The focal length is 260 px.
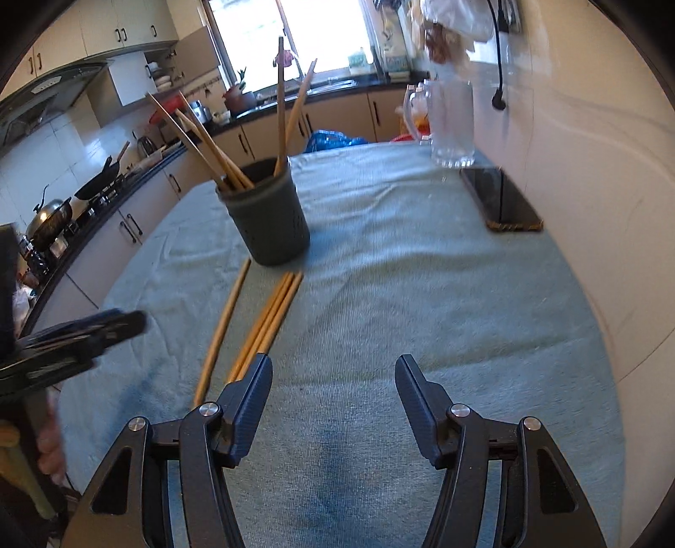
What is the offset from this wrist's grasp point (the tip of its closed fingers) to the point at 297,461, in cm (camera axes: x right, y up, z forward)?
(-2.5, -7.9, 1.8)

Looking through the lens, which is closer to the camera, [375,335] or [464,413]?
[464,413]

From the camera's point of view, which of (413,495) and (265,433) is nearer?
(413,495)

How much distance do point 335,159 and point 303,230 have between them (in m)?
0.273

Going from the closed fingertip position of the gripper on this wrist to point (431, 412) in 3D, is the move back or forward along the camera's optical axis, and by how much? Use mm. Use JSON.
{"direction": "back", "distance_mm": 54}

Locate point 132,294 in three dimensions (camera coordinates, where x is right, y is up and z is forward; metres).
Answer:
(-0.327, -0.006, 0.330)

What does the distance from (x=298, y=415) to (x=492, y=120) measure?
2.590 feet

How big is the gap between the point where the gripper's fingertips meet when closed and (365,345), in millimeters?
73

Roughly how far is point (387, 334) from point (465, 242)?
5.44 inches

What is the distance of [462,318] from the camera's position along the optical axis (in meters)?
0.192

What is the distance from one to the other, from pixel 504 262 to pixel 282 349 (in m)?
0.227

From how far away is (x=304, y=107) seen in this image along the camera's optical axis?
113.6 centimetres

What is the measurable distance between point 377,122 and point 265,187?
1284 millimetres

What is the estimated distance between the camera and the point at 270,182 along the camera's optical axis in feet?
0.713

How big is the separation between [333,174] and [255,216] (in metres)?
0.240

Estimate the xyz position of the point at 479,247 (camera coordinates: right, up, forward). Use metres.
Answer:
(0.154, 0.046, 0.238)

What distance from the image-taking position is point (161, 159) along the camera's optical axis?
3.532 ft

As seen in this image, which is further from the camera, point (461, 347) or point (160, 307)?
point (160, 307)

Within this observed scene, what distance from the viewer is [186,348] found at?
0.767 feet

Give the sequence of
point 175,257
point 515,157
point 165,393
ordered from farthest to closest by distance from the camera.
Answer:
point 515,157, point 175,257, point 165,393

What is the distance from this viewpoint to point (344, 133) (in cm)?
123.8

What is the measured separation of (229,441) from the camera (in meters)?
0.067

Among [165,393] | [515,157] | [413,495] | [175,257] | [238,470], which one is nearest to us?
[413,495]

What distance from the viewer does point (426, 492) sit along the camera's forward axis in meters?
0.115

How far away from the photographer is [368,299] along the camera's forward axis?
22.8cm

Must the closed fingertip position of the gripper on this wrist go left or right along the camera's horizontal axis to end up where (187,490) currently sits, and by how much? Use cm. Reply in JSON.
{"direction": "left", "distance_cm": 3.6}

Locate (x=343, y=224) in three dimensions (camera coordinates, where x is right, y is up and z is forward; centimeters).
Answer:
(1.2, 8.2, 31.0)
